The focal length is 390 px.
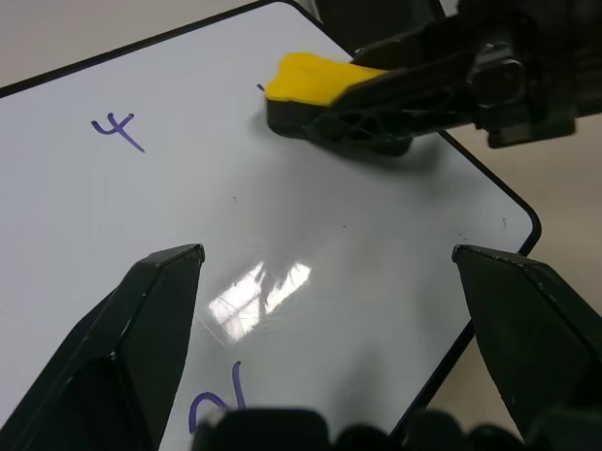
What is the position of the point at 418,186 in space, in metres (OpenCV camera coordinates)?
(0.056, -0.018, 0.181)

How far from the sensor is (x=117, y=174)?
155 millimetres

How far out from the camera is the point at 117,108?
0.551 ft

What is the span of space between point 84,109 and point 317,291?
126 mm

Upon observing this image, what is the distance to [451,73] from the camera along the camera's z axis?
0.118 metres

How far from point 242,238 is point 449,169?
108 millimetres

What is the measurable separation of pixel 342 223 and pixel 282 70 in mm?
71

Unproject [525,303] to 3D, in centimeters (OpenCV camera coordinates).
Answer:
(4.4, 1.5, 7.4)

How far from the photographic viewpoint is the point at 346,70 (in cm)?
16.0

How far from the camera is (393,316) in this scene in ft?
0.488

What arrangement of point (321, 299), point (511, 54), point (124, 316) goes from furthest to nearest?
point (321, 299) → point (511, 54) → point (124, 316)

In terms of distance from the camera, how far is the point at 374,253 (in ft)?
0.527

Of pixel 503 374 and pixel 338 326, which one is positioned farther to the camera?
pixel 338 326

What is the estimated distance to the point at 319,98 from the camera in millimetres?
154

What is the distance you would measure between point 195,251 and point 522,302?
77 mm

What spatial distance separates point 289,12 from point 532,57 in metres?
0.152

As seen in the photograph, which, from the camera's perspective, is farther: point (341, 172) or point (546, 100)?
point (341, 172)

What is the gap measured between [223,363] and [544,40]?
0.145 m

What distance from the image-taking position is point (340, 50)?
0.715ft

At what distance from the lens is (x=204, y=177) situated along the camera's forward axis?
0.541 ft

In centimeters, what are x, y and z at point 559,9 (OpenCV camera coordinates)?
(7.6, -6.3, 11.0)

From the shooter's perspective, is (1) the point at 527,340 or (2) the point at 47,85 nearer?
(1) the point at 527,340

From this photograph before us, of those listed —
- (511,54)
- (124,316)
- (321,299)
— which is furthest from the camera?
(321,299)
